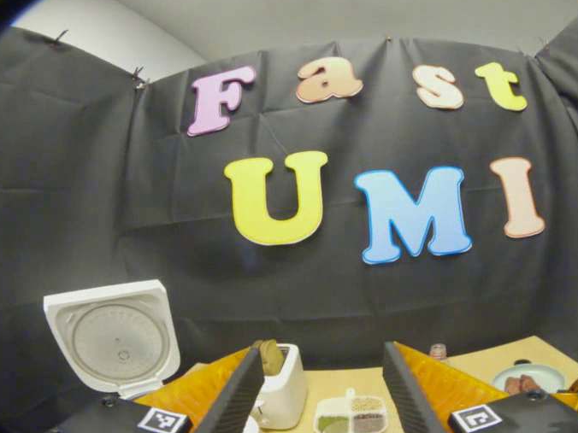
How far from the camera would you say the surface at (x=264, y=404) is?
445 millimeters
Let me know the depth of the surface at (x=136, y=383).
406 millimeters
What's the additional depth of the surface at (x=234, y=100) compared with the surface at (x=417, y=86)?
150 millimeters
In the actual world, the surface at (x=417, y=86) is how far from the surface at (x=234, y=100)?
698 millimeters
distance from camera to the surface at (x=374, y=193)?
822 millimeters
